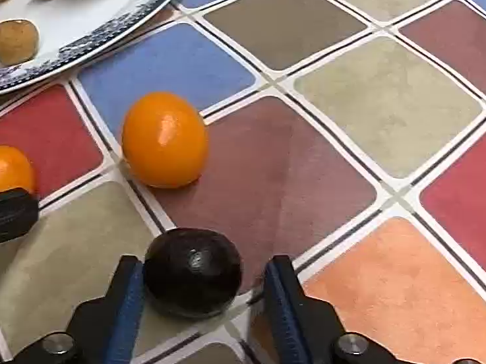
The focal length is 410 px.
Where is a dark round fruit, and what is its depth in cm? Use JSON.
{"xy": [192, 270], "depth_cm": 11.1}
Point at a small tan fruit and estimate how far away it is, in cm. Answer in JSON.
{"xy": [12, 41], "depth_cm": 20.1}
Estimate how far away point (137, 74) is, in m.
0.195
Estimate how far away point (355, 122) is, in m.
0.160
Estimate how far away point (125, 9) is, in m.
0.221
